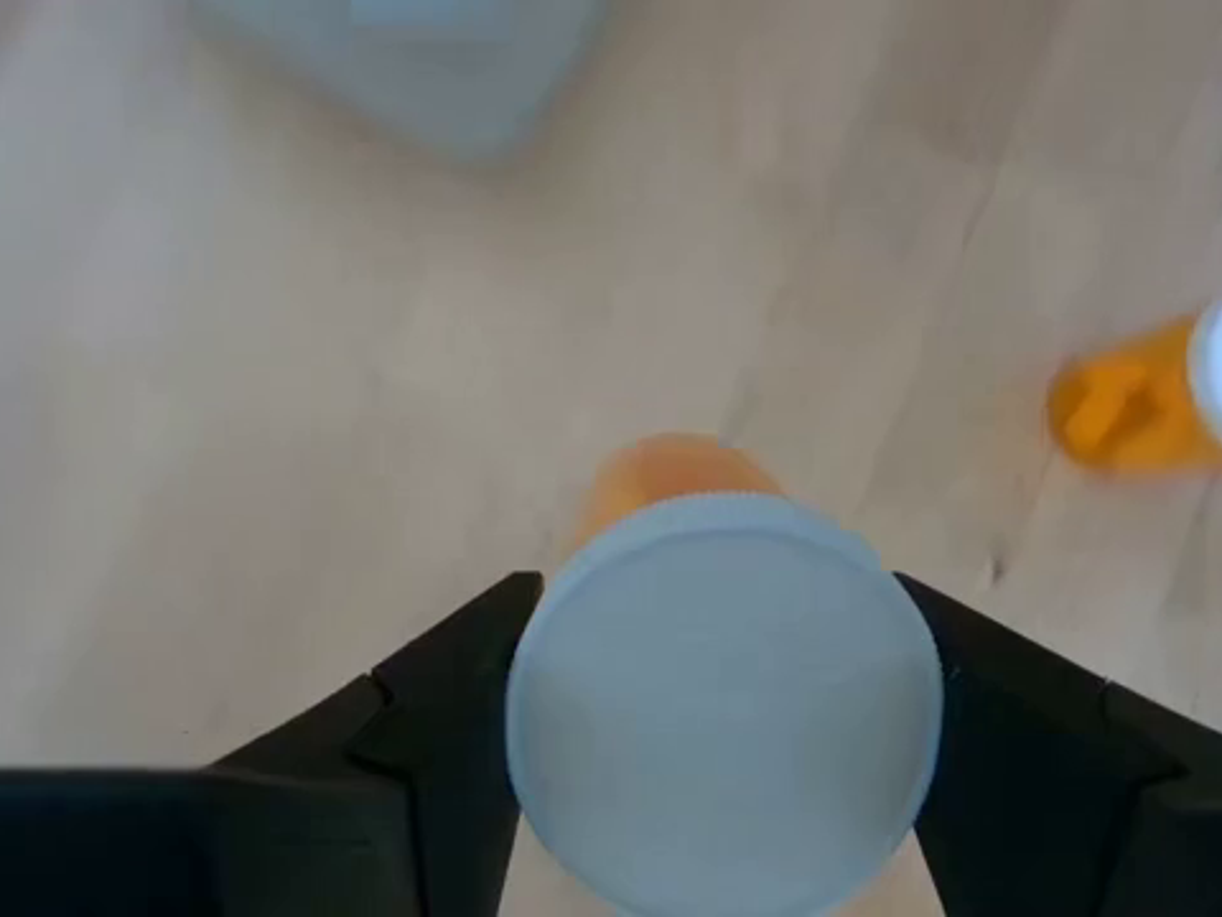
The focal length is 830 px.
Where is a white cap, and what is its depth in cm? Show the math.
Position in the image: (724, 699)
Opposite edges: (507, 705), (940, 705)
Apparent span = 940 − 507 = 433 px
Actual span ≈ 4.4 cm
Depth = focal length × actual span / apparent span = 830 × 4.4 / 433 = 8.4 cm
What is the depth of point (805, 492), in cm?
24.0
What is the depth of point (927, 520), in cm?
24.3
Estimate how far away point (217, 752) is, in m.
0.22
